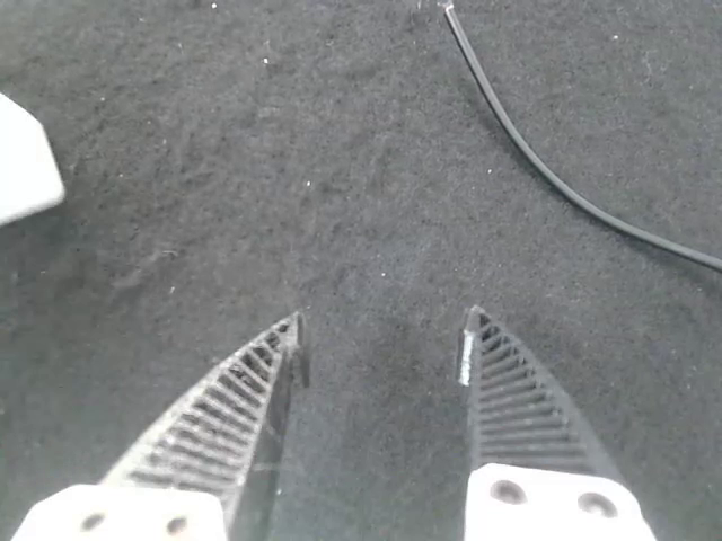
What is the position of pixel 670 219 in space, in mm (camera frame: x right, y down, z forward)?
(99, -13, 162)

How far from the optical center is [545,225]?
0.528 feet

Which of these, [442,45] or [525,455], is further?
[442,45]

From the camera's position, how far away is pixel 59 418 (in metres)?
0.147

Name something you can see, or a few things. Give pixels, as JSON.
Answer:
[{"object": "thin black cord", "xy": [530, 158]}]

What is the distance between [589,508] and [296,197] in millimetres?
117

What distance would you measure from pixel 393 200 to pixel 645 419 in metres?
0.098

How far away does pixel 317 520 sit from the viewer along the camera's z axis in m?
0.142

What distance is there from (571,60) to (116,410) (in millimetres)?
182

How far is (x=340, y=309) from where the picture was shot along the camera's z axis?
15.5 centimetres

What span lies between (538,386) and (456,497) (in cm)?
6.1

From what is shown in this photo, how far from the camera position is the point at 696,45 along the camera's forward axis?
175mm

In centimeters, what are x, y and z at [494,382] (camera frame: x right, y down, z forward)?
(2.8, 2.4, 10.3)

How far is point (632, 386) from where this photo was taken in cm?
15.0

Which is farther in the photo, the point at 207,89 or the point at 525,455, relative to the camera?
the point at 207,89

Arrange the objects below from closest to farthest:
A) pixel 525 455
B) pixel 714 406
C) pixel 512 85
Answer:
pixel 525 455 → pixel 714 406 → pixel 512 85

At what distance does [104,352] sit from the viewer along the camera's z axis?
152mm

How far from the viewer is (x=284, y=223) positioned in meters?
0.160
